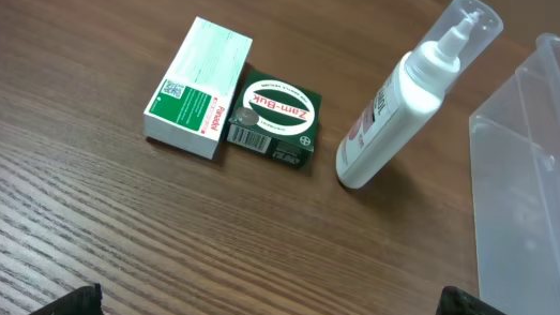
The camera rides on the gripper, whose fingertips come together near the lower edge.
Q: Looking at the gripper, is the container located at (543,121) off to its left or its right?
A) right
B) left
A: A) right
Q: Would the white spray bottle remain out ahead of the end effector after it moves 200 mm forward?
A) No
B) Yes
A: A) No
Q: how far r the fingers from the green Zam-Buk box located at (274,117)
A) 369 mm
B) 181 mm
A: B) 181 mm
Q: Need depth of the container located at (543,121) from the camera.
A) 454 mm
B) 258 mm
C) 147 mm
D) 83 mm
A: B) 258 mm
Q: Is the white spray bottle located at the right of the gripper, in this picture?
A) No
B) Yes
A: B) Yes
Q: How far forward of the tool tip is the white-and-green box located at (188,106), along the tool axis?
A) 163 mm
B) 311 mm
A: A) 163 mm
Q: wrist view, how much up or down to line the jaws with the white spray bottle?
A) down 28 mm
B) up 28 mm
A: B) up 28 mm
